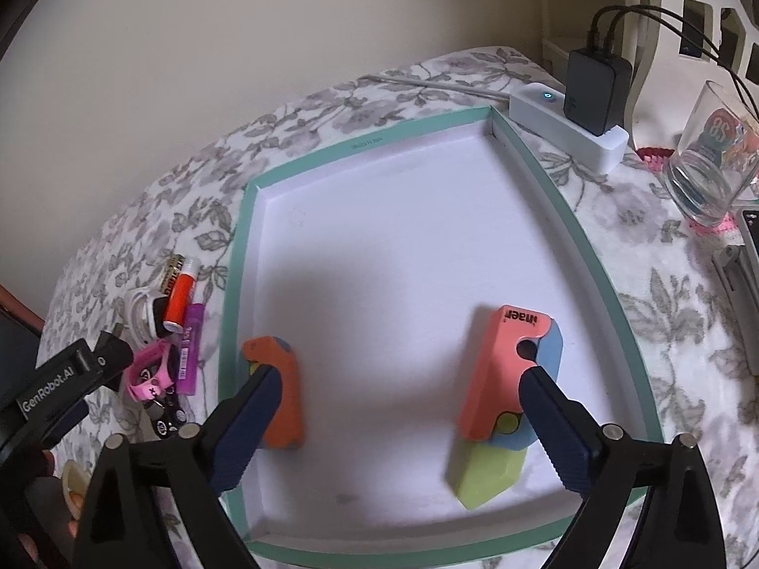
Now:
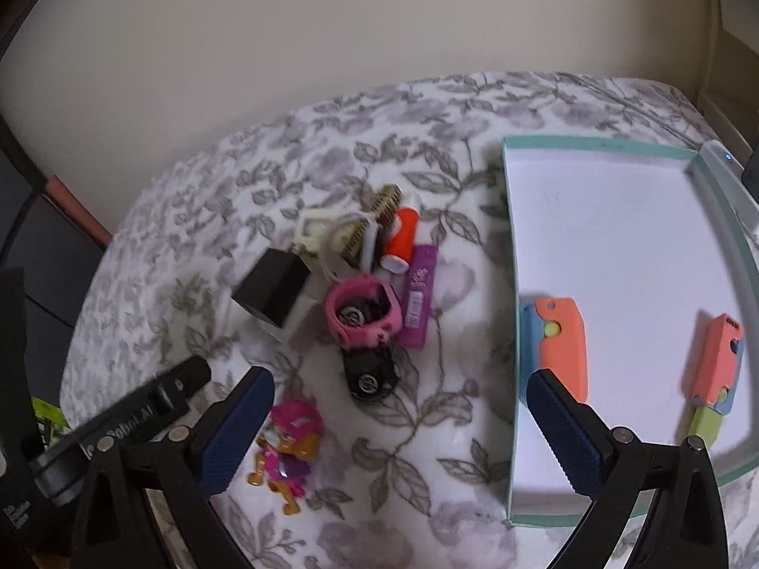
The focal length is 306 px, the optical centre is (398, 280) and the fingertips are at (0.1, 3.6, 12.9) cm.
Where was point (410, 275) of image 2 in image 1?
[184, 334]
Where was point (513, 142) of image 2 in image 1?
[265, 179]
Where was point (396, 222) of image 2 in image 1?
[174, 288]
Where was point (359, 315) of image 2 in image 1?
[148, 374]
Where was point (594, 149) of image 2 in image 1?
[350, 153]
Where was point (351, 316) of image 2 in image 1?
[144, 376]
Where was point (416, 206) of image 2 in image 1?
[193, 269]
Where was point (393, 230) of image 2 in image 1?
[171, 297]
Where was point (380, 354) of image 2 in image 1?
[164, 403]
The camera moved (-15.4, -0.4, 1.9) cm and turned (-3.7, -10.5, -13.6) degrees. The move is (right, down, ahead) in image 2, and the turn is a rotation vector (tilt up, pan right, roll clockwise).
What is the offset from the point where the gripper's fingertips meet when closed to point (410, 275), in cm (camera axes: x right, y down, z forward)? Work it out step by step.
In image 1: (184, 334)
Lens distortion: too large to triangulate
Depth ≈ 22.1 cm
Right of the camera = (x - centre x) * depth / focal length = (410 - 398) * 22.1 / 306 = 0.9 cm
Down from the camera = (y - centre y) * depth / focal length = (275 - 280) * 22.1 / 306 = -0.4 cm
From the fingertips = (right, down, depth) - fingertips = (0.9, -0.4, 22.1) - (0.1, 3.6, 12.9) = (0.8, -4.0, 9.2) cm
If I closed now, would that point be between the fingertips? no
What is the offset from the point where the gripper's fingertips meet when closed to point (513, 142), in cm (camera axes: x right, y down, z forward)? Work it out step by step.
In image 1: (265, 179)
Lens distortion: too large to triangulate
Depth ≈ 24.0 cm
Right of the camera ≈ 10.3 cm
Down from the camera ≈ -12.4 cm
From the fingertips = (right, down, depth) - fingertips = (10.3, -12.4, 24.0) - (0.1, 3.6, 12.9) = (10.2, -16.0, 11.1) cm
If I closed now, would that point be between the fingertips? no
